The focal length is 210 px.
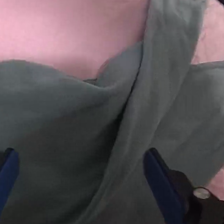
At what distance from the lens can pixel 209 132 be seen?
0.198m

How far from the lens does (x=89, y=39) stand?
7.62 inches

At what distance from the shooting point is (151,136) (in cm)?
16.6

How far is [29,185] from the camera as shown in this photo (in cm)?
12.0

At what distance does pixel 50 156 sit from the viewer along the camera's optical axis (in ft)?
0.432

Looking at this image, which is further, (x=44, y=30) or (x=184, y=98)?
(x=184, y=98)

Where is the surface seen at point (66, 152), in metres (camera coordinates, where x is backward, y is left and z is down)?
(-0.137, 0.029, 0.027)

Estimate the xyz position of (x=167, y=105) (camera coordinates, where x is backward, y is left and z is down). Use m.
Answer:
(-0.185, -0.049, -0.005)

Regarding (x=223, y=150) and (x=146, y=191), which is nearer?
(x=146, y=191)

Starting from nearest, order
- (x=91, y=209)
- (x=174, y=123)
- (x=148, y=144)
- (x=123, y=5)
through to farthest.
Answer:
(x=91, y=209) < (x=148, y=144) < (x=174, y=123) < (x=123, y=5)

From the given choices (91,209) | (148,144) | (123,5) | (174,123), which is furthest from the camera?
(123,5)

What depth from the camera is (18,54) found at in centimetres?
15.9

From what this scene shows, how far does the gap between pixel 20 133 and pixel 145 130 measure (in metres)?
0.091

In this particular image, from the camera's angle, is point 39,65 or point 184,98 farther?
point 184,98

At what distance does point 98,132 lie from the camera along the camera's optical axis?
14.8cm

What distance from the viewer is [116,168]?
0.143 m

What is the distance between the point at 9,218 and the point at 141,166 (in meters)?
0.098

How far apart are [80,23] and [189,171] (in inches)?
6.75

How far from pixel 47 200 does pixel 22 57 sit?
0.367 feet

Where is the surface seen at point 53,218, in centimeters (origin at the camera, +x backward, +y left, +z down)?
(-11.9, 3.4, 6.8)

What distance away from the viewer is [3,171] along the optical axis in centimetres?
8.7

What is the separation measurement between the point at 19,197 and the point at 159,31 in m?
0.207

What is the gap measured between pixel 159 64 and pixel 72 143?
4.50 inches
